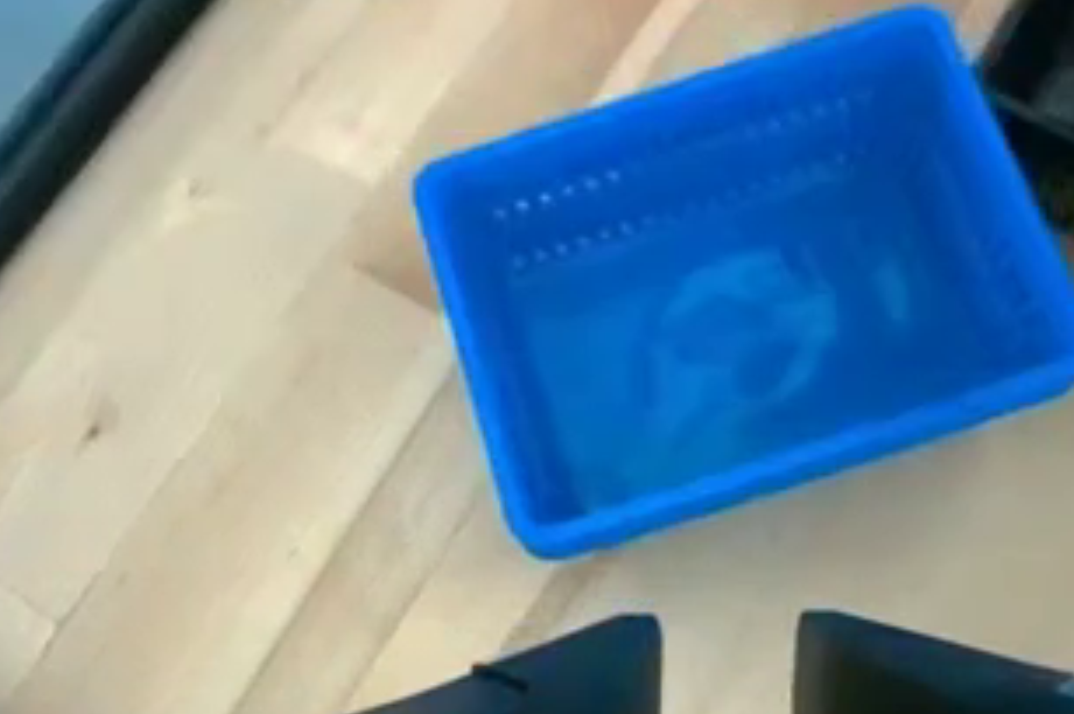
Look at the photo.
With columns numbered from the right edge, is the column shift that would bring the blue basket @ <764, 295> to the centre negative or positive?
positive
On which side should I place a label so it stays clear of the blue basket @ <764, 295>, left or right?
left
